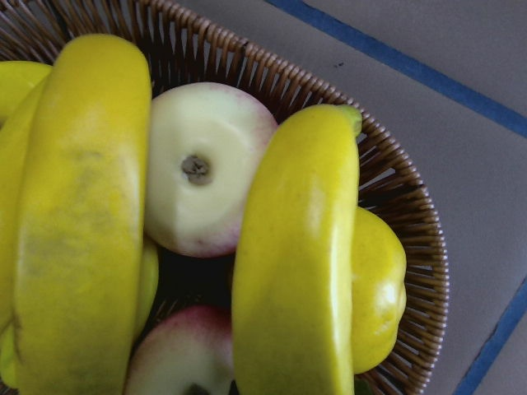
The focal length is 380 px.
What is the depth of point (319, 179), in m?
0.12
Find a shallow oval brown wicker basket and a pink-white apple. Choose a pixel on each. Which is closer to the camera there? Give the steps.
Shallow oval brown wicker basket: pixel (187, 49), depth ~ 19.4 cm
Pink-white apple: pixel (211, 131), depth ~ 15.2 cm
Compare the depths: 15.2 < 19.4
Closer: pink-white apple
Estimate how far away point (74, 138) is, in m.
0.12
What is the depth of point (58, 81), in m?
0.12
